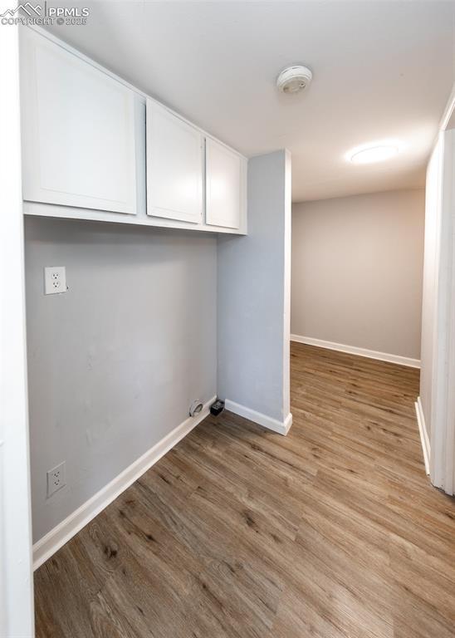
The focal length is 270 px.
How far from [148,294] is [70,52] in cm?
116

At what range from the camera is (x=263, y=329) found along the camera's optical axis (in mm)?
2275

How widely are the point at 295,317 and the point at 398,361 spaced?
160cm

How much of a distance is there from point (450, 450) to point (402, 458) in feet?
1.25

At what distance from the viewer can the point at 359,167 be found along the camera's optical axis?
246 cm

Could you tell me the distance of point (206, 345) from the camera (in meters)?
2.44

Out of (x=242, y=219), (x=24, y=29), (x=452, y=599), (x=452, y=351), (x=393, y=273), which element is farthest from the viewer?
(x=393, y=273)

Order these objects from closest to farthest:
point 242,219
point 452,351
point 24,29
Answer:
1. point 24,29
2. point 452,351
3. point 242,219

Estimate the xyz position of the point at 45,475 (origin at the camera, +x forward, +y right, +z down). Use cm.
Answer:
(132, -90, 77)

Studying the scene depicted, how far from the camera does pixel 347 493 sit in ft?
5.55

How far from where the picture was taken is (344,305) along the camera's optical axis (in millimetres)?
4031

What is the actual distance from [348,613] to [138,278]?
1927 millimetres

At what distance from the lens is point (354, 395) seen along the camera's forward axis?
9.31 ft

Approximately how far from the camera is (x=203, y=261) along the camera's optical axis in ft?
7.50

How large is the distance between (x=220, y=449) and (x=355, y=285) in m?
3.05

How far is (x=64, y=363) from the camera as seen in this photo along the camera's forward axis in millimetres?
1365

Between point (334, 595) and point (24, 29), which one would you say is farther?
point (334, 595)

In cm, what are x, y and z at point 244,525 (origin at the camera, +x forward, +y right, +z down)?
(148, 9, 115)

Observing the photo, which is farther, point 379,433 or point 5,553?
point 379,433

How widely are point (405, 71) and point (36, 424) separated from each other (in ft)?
7.67

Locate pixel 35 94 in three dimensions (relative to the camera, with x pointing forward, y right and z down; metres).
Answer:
(0.92, -0.66, -0.77)

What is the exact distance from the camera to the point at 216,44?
3.38 ft

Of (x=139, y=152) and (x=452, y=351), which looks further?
(x=452, y=351)
